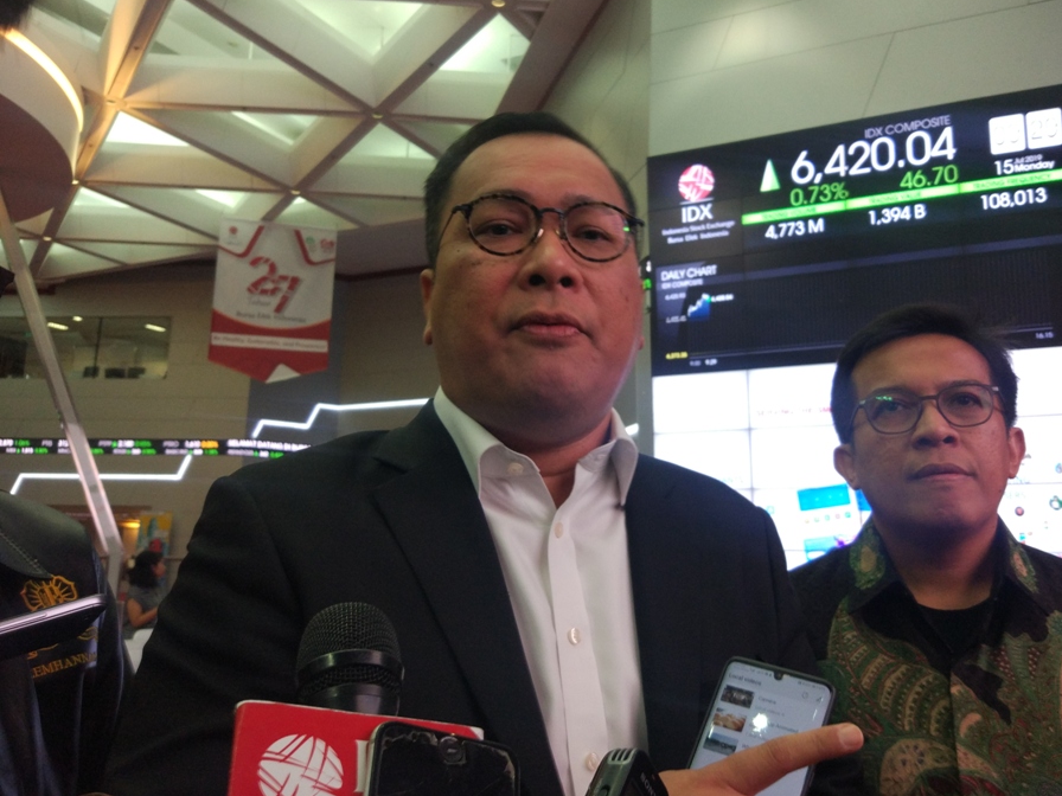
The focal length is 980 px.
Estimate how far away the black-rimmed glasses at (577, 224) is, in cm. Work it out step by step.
Opposite edges: (449, 216), (637, 233)
Actual size: about 14.6 cm
Size in the image = sqrt((637 - 449)^2 + (233 - 216)^2) = 189 px
Depth = focal length * actual size / size in the image = 980 * 14.6 / 189 = 75.7 cm
